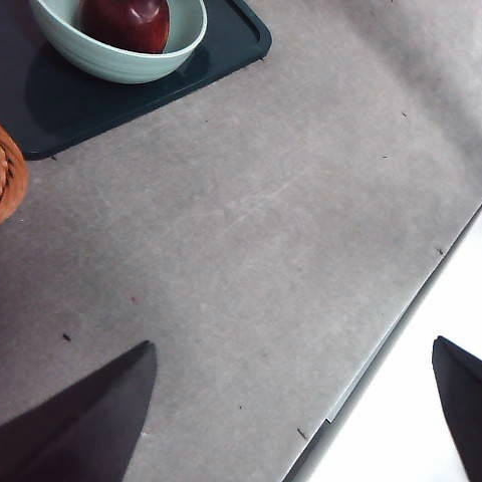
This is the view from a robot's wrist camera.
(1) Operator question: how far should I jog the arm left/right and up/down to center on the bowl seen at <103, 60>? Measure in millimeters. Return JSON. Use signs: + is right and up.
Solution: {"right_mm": -128, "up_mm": 77}
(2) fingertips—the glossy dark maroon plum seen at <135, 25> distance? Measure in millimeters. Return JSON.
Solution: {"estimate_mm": 283}
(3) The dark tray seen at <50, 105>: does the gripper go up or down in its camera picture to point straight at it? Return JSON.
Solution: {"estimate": "up"}
